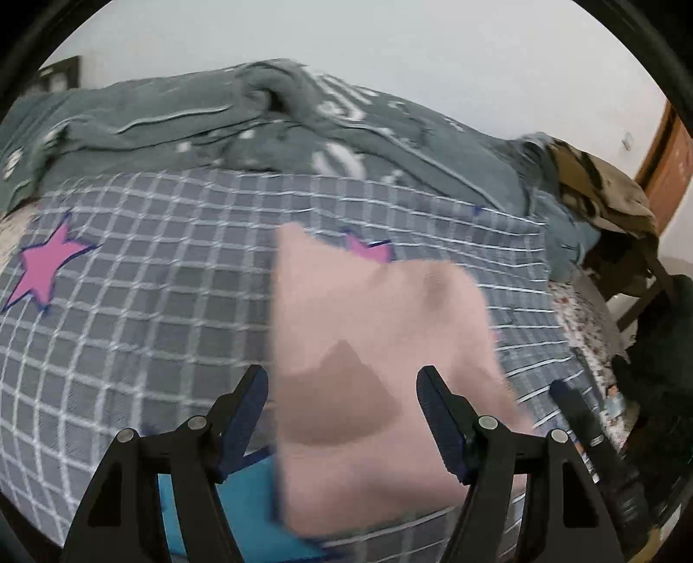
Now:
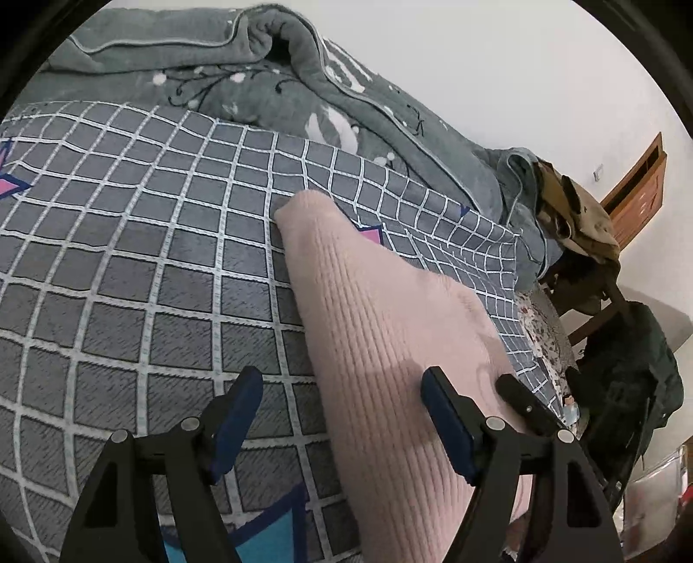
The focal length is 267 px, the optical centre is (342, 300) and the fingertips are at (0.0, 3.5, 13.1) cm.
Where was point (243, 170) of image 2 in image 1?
[265, 213]
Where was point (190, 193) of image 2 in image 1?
[225, 239]
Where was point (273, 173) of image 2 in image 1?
[291, 211]
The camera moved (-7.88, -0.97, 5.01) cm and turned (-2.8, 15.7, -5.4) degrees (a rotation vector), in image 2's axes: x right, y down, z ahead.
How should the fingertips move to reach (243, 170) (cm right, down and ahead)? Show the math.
Match in image 1: (265, 213)
Lens distortion: too large to triangulate
Depth: about 25.2 cm
Right of the camera: about -10.8 cm
Down from the camera: about -14.2 cm
Offset = (right, down, depth) - fingertips = (-10.8, -14.2, 25.2) - (0.0, 3.5, 13.1) = (-10.8, -17.7, 12.1) cm
Between the fingers? no
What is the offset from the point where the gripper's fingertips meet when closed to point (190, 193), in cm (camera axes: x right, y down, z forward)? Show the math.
Match in image 1: (225, 239)
Lens distortion: too large to triangulate
Depth: about 19.8 cm
Right of the camera: about -13.7 cm
Down from the camera: about -9.7 cm
Offset = (right, down, depth) - fingertips = (-13.7, -9.7, 19.8) - (0.0, 3.5, 13.1) = (-13.7, -13.2, 6.7) cm
Between the fingers? no
